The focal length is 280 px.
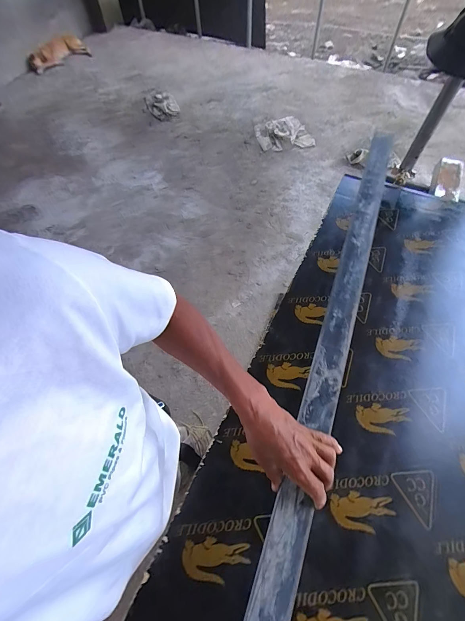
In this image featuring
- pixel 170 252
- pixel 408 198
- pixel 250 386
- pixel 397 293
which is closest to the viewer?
pixel 250 386

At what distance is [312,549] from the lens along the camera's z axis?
461 millimetres

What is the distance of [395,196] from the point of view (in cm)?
86.7

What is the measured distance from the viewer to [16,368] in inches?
6.19

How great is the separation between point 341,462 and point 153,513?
0.344m

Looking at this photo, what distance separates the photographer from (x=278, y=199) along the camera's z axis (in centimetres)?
204.9

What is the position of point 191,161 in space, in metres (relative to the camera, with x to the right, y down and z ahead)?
(-0.316, -1.162, 2.219)

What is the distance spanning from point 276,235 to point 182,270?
0.666 m

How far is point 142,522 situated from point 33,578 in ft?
0.583

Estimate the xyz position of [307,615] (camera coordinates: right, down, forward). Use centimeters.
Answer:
(11.4, 46.0, 42.0)

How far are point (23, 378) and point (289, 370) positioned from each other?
520 mm

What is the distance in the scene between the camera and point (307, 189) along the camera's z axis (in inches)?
81.90

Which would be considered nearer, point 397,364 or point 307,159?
point 397,364

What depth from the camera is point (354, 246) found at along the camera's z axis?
1.906ft

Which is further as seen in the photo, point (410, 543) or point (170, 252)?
point (170, 252)

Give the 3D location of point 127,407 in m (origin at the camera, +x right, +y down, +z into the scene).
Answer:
(-0.096, 0.088, 0.259)

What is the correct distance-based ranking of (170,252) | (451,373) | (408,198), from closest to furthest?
(451,373)
(408,198)
(170,252)

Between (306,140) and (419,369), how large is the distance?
2348 millimetres

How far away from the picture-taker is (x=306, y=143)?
2.354 m

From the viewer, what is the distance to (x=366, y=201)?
25.17 inches

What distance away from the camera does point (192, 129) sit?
2.361 m

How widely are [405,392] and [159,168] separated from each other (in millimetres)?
2244
